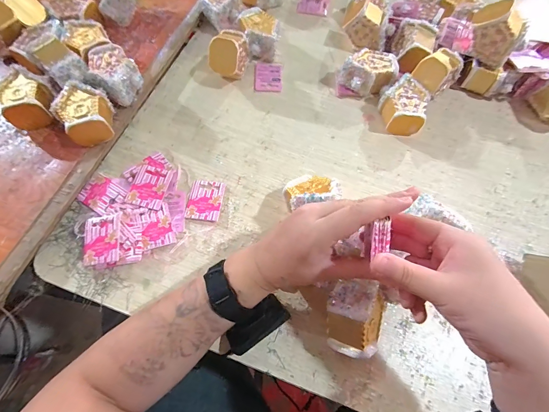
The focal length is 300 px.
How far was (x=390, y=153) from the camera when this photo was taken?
460mm

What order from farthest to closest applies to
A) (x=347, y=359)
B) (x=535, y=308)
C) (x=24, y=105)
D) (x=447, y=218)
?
(x=24, y=105)
(x=347, y=359)
(x=447, y=218)
(x=535, y=308)

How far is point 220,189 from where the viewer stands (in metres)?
0.425

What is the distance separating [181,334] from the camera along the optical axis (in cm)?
29.3

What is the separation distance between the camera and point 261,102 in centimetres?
49.5

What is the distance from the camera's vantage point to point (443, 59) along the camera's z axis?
46.3 centimetres

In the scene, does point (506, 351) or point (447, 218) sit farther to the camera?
point (447, 218)

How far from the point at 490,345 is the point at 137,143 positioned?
0.472 metres

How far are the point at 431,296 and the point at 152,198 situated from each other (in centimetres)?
34.4

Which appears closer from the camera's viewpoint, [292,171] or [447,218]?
[447,218]

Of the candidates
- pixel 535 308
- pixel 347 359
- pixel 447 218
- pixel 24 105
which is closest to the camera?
pixel 535 308

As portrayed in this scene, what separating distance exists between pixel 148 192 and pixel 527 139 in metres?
0.575

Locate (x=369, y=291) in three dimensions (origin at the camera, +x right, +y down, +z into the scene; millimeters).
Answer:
(95, 85, 302)

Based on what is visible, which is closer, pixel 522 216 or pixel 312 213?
pixel 312 213

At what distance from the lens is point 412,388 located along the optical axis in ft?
1.085

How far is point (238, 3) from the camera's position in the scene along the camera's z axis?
0.543 meters

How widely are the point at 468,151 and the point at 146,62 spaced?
0.534m

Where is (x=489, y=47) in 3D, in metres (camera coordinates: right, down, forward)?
(0.322, -0.237, 0.452)

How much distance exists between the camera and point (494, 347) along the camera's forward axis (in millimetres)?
205

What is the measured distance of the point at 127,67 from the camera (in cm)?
43.0

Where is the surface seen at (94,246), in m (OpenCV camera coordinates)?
(-0.221, 0.049, 0.371)

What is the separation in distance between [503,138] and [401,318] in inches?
13.16

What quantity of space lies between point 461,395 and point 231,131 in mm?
442
